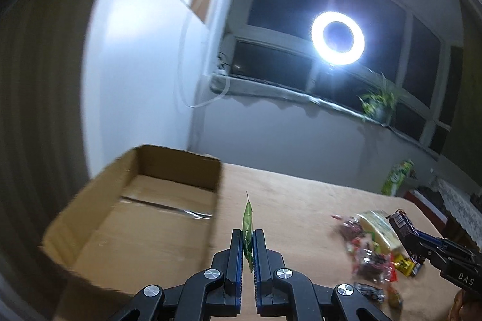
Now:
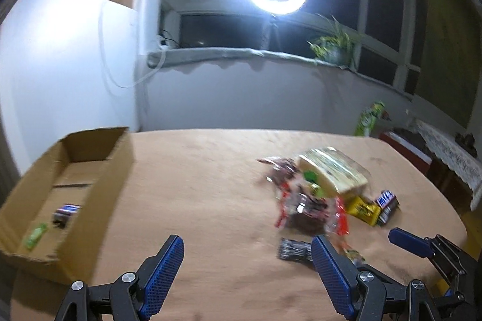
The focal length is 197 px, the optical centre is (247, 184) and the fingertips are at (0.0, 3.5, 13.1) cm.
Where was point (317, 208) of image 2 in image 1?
[380, 261]
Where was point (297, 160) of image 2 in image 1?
[358, 219]
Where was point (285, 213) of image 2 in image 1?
[357, 264]
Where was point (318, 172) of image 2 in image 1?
[375, 231]
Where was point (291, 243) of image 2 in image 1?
[361, 286]
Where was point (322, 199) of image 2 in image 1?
[382, 255]
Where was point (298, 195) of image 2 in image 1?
[364, 250]
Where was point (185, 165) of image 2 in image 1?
[267, 208]
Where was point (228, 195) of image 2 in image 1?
[310, 243]
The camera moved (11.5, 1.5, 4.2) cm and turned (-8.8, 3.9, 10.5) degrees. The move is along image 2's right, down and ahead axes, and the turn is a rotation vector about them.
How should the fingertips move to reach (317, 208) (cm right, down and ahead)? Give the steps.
Same point in image 1: (380, 261)
Lens distortion: too large to triangulate
Depth by eye ≈ 20.8 cm
Right of the camera ≈ 7.8 cm
Down from the camera ≈ 2.6 cm
Offset = (right, down, depth) − fingertips = (7.8, 2.6, 20.8) − (0.0, 3.5, 13.1) = (7.8, -0.9, 7.7) cm
Between the fingers? no
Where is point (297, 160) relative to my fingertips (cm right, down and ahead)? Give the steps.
Same point in image 1: (358, 219)
Lens distortion: too large to triangulate
Depth by eye ≈ 32.4 cm
Right of the camera ≈ 8.6 cm
Down from the camera ≈ -4.0 cm
Offset = (right, down, depth) − fingertips = (8.6, -4.0, 32.4) − (0.0, 3.5, 13.1) = (8.6, -7.5, 19.3) cm
Between the fingers? no
